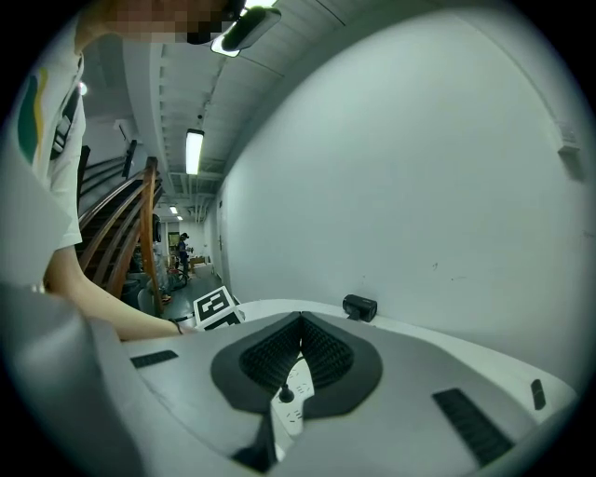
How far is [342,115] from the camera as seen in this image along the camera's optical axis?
1.670ft

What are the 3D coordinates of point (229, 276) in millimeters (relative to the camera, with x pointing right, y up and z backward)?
(-1254, -624, -2326)

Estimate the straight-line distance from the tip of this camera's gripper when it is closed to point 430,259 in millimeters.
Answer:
450

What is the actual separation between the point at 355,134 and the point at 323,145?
17.5cm

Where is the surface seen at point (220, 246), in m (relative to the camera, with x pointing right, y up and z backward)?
(-1.757, -0.112, -2.868)

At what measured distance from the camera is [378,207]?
0.447m

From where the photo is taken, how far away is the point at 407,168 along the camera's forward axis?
0.356 m

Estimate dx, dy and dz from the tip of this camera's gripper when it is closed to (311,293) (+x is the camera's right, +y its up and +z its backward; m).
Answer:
(0.070, -0.228, -0.618)

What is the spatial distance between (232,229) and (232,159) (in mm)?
1196

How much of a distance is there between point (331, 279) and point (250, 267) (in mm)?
1064

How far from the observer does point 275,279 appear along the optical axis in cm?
102.7

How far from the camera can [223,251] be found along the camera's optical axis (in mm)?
2677

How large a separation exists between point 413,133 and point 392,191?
0.216 meters

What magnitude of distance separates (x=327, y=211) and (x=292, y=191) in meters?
0.298

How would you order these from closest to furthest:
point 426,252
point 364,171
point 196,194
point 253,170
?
point 426,252, point 364,171, point 253,170, point 196,194

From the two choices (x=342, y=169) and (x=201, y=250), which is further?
(x=201, y=250)

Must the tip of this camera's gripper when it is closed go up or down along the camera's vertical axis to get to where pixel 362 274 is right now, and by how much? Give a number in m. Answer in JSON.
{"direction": "down", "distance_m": 0.073}

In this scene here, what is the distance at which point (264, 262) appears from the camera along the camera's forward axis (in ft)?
3.753

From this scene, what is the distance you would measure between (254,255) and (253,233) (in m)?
0.215

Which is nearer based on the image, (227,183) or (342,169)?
(342,169)

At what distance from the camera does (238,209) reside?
1.683 meters

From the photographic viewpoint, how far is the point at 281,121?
886mm

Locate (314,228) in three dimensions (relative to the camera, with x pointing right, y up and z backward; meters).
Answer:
(0.072, 0.062, -0.692)

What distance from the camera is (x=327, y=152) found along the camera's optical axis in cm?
59.8

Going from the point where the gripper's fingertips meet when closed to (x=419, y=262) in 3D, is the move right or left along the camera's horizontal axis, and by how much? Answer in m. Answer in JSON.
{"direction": "right", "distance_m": 0.372}

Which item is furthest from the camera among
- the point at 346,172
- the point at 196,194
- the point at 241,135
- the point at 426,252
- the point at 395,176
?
the point at 196,194

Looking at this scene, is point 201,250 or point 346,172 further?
point 201,250
